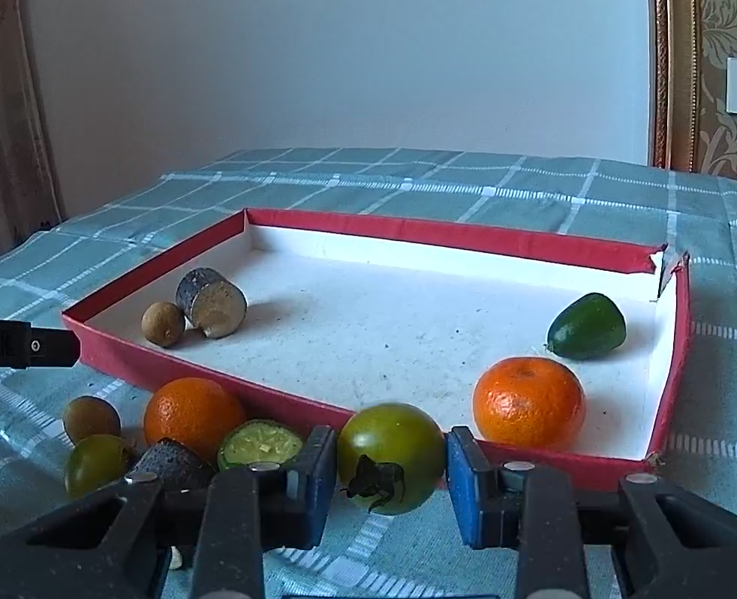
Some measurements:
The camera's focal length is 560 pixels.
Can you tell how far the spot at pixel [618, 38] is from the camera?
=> Approximately 0.745 m.
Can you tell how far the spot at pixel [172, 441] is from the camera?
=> Approximately 0.192 m.
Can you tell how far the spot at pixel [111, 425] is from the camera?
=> Approximately 0.237 m.
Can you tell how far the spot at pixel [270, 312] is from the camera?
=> Approximately 0.344 m.
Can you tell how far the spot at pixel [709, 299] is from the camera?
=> Approximately 0.311 m.
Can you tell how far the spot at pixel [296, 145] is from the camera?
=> Approximately 0.983 m.
